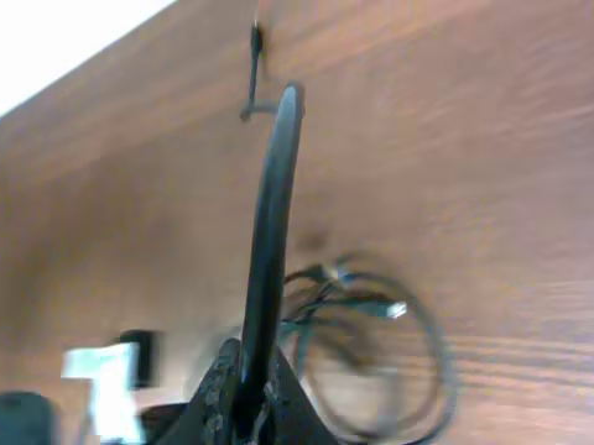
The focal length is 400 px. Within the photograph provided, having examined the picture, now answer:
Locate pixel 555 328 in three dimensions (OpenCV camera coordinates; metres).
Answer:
(0.169, 0.070, 0.282)

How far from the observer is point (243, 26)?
402mm

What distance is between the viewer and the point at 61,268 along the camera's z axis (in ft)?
1.886

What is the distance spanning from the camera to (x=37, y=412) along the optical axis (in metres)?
0.198

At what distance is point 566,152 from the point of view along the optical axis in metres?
0.277

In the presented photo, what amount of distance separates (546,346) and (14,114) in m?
0.793

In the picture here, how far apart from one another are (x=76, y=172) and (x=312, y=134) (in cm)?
38.3

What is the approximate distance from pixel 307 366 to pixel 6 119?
67.6cm

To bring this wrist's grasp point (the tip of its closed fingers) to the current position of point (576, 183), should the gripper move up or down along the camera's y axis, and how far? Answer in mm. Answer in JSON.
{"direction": "up", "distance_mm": 60}

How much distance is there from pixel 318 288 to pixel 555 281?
0.567 ft

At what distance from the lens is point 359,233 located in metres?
0.346

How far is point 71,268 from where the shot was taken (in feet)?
1.842

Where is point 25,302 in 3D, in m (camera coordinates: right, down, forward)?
(-0.457, 0.135, 0.630)

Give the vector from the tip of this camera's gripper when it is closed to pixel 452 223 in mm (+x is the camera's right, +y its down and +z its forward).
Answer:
(124, -34, 217)

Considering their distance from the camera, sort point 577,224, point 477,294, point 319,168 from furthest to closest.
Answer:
point 319,168 > point 477,294 > point 577,224

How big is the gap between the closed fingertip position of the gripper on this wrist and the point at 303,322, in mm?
285

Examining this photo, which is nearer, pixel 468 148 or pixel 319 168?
pixel 468 148

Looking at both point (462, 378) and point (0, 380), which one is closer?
point (462, 378)

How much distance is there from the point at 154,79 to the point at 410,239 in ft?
1.147

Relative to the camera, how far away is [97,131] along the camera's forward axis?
0.526m

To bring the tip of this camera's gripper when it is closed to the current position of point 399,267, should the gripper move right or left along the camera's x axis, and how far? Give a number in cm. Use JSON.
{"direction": "right", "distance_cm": 9.0}

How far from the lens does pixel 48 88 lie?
0.587 metres

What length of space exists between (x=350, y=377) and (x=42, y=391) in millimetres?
544

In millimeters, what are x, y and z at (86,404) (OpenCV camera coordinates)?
(-303, 263, 547)

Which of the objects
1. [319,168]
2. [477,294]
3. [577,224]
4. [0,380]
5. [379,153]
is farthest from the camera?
[0,380]

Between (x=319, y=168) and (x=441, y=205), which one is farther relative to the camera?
(x=319, y=168)

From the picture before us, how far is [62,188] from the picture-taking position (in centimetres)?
57.0
